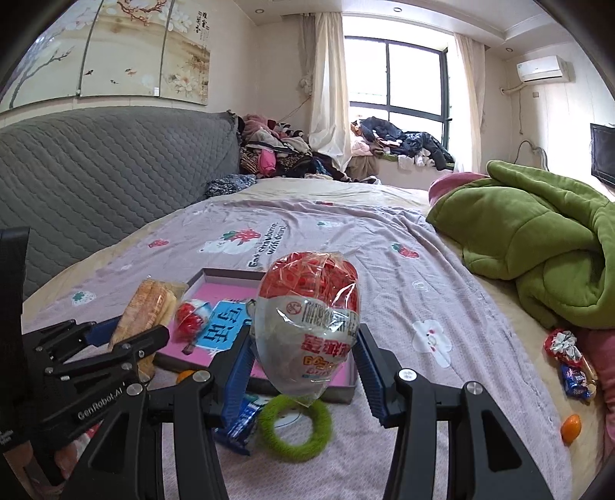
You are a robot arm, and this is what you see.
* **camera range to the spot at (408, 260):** 0.5 m
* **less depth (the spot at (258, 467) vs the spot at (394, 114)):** the spot at (258, 467)
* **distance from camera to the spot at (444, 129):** 2.5 m
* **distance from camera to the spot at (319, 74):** 1.9 m
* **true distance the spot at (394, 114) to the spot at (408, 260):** 3.2 m
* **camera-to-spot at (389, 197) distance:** 1.2 m
